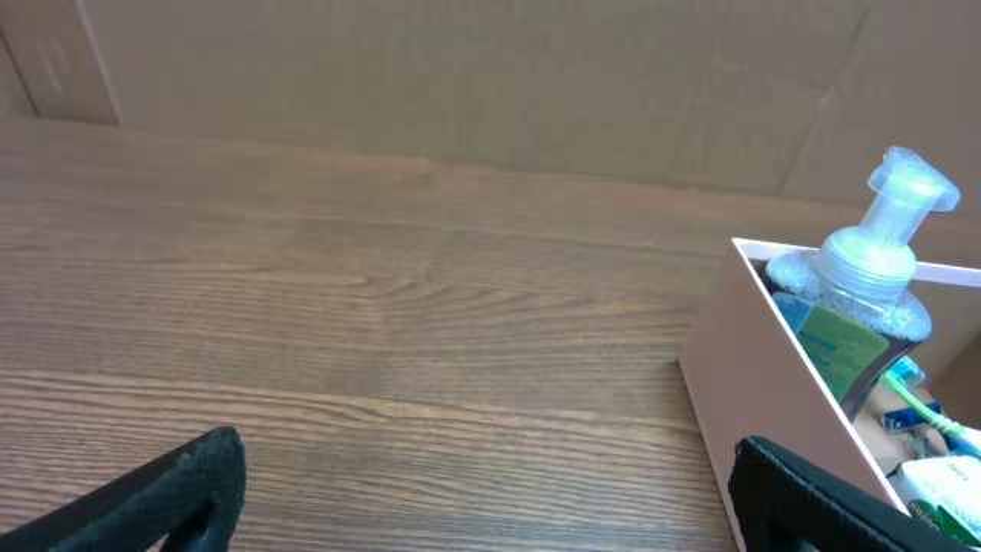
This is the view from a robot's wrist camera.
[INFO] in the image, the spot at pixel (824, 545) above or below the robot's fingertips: below
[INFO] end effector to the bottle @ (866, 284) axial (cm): 15.1
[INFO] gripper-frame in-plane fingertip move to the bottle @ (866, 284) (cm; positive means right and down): [18.9, 4.0]
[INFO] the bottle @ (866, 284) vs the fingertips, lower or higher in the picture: higher
